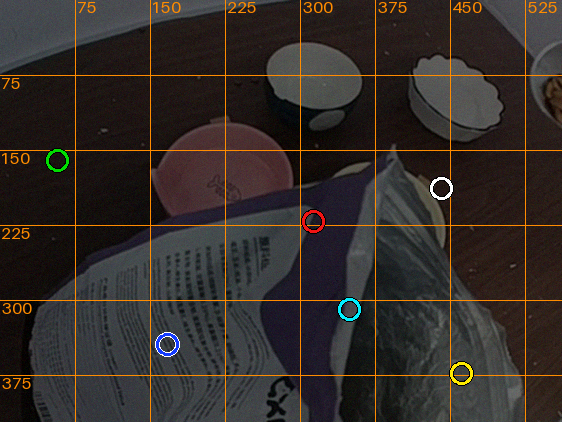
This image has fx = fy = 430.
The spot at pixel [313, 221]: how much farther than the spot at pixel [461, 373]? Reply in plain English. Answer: Taking the spot at pixel [461, 373] as the reference, the spot at pixel [313, 221] is farther away by 2.9 cm.
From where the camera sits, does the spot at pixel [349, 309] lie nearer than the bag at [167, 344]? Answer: Yes
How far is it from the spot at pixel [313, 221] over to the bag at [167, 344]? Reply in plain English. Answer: Measured in 3D, the distance from the spot at pixel [313, 221] to the bag at [167, 344] is 9.1 cm.
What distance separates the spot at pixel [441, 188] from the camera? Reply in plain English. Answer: The depth of the spot at pixel [441, 188] is 48.6 cm.
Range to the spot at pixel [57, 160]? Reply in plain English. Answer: The image puts the spot at pixel [57, 160] at a depth of 44.3 cm.
